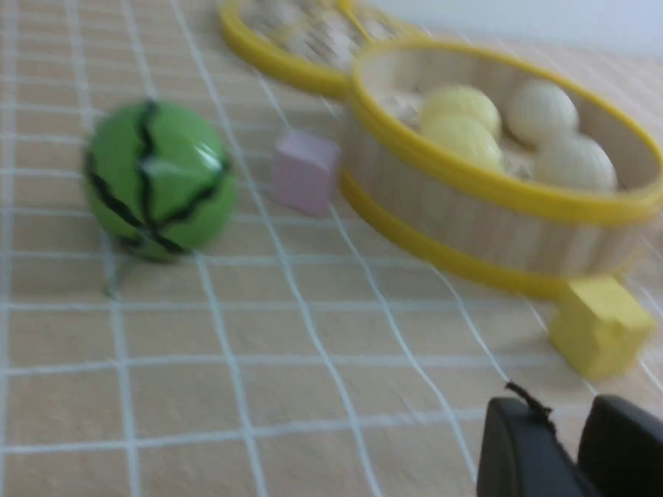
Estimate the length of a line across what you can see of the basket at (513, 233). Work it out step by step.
Actual span ~ 18.7 cm
Edges: (348, 108), (642, 232)
Span in pixels = sqrt((642 - 348)**2 + (232 - 108)**2) = 319 px
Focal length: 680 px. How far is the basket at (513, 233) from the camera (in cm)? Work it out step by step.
Distance = focal length * actual span / span in pixels = 680 * 18.7 / 319 = 39.9 cm
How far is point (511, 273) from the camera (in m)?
0.389
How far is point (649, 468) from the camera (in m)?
0.095
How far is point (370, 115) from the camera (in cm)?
39.6
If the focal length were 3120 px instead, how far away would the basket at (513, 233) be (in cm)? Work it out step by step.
Distance = focal length * actual span / span in pixels = 3120 * 18.7 / 319 = 182.9 cm
